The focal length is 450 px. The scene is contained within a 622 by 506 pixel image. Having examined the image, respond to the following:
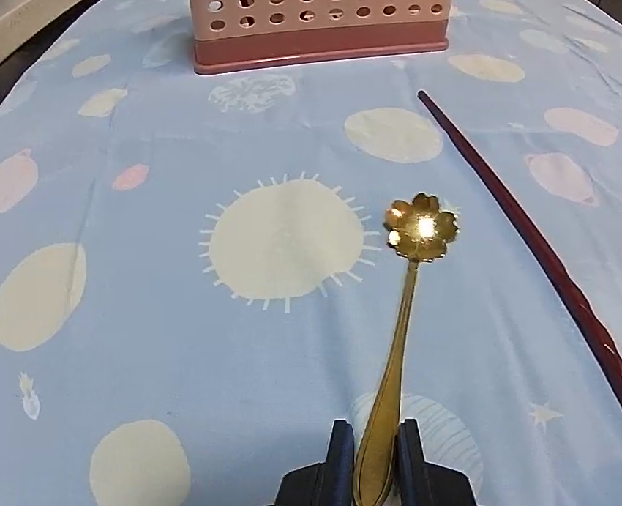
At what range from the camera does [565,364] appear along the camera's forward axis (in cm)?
13.2

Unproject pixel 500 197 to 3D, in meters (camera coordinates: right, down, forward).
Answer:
(0.083, -0.027, 0.188)

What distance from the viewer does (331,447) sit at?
0.341 feet

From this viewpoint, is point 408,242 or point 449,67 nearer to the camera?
point 408,242

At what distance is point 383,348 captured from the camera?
0.465 feet

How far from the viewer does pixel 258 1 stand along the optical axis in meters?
0.254

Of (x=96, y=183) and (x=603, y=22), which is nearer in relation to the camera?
(x=96, y=183)

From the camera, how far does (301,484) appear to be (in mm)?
89

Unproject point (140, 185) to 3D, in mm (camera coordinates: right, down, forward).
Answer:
(-82, -34, 204)

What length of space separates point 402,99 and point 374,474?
204 mm

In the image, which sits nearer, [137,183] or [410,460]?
[410,460]

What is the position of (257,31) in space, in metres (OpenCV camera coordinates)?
(-0.038, -0.145, 0.269)

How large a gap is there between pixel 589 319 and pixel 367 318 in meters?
0.085

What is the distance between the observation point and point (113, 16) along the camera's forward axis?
0.412 meters

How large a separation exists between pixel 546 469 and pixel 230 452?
0.095 m

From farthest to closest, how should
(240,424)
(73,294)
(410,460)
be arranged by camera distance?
(73,294) → (240,424) → (410,460)

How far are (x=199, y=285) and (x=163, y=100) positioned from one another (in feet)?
0.499

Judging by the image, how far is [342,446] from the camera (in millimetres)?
104

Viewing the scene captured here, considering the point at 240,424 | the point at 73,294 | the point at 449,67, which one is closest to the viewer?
the point at 240,424

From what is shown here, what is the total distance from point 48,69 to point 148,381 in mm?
342

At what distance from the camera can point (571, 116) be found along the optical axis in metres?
0.243

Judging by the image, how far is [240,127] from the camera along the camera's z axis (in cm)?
23.0

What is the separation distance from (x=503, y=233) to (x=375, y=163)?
2.65 inches
